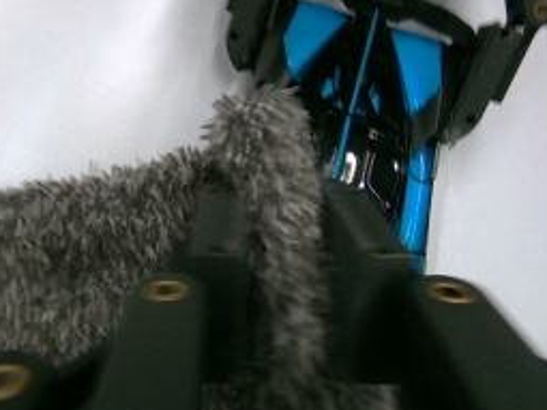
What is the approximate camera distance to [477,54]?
14.7cm

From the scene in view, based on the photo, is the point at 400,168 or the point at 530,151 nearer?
the point at 400,168

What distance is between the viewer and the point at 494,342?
0.197ft

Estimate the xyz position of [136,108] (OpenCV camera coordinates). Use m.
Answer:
(-0.050, -0.035, 0.165)

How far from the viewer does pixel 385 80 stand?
0.494 ft

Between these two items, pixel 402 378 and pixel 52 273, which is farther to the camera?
pixel 52 273

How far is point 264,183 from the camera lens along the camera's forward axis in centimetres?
9.3

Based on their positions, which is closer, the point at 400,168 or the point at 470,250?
the point at 400,168

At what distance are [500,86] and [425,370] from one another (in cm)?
11.6

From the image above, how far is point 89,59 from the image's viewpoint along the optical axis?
0.561 ft

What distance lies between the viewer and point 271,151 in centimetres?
9.6

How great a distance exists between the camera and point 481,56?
0.146 m

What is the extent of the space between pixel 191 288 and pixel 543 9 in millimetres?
137

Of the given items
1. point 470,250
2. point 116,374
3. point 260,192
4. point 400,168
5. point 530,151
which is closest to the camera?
point 116,374

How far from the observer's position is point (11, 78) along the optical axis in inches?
6.40

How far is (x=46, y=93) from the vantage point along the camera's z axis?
162 millimetres

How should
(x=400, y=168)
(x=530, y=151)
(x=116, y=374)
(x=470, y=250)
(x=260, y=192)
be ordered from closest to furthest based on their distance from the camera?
1. (x=116, y=374)
2. (x=260, y=192)
3. (x=400, y=168)
4. (x=470, y=250)
5. (x=530, y=151)

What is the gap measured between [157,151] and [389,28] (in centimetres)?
8.9

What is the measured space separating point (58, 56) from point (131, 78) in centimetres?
3.0

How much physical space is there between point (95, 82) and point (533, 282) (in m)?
0.167

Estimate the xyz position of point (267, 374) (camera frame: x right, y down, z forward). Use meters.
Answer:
(-0.001, 0.028, 0.079)

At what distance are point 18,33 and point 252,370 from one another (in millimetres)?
162

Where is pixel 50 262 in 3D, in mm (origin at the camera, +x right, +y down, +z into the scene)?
(-53, 14, 107)
